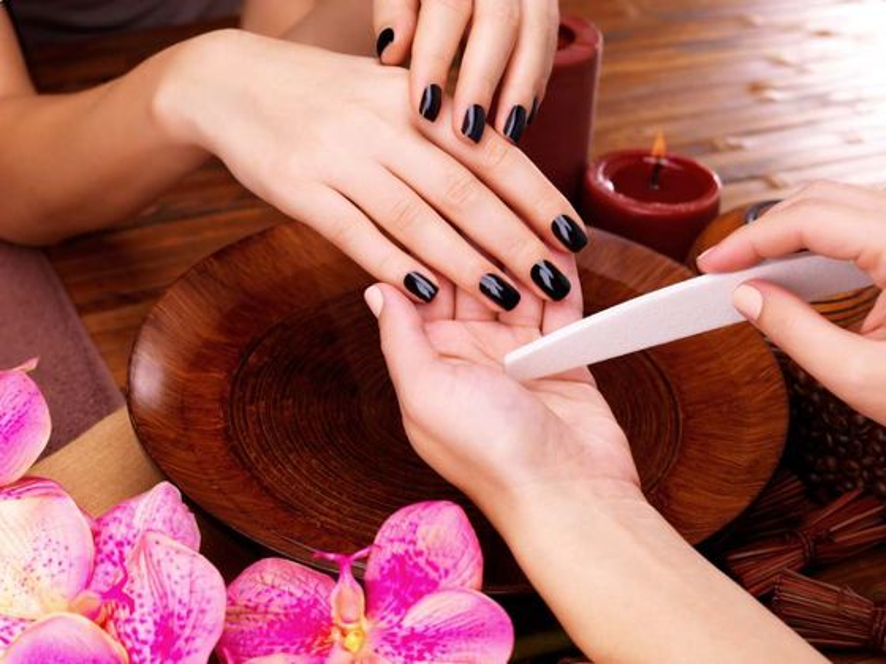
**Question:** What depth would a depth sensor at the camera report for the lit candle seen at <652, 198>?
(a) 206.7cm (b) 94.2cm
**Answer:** b

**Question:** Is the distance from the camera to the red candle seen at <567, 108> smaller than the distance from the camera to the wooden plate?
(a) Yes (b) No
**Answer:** b

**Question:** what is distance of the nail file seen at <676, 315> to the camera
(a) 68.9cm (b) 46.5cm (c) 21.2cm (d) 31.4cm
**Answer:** a

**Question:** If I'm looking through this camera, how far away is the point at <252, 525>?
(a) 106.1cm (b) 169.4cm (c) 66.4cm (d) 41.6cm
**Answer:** c

